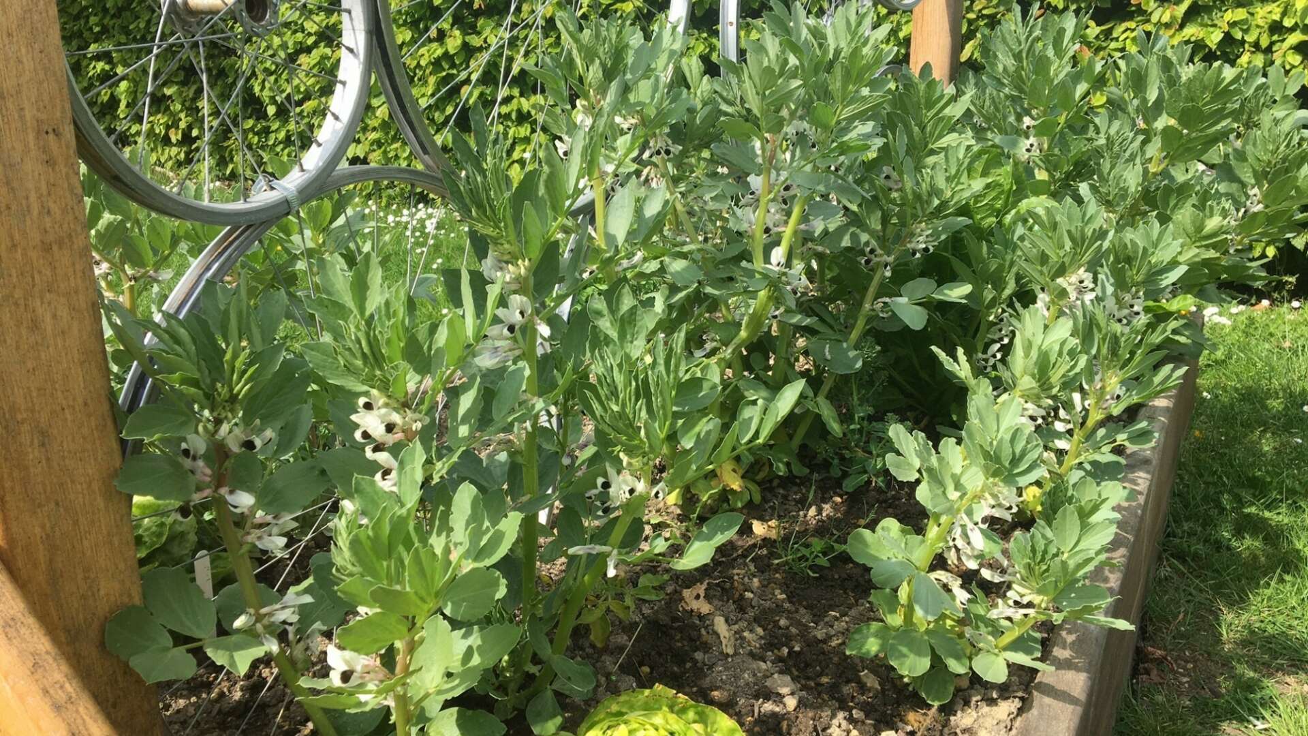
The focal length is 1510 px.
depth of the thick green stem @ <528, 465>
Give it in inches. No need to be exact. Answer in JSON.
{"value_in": 57}

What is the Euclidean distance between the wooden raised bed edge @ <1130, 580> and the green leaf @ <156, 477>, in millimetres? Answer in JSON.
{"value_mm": 1259}

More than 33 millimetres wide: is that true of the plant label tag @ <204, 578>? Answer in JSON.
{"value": false}

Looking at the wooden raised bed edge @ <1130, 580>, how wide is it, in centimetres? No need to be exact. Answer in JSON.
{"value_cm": 7}

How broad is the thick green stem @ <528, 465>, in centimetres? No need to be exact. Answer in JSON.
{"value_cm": 1}

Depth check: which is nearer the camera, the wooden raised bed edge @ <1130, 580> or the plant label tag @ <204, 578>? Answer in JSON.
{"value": "plant label tag"}

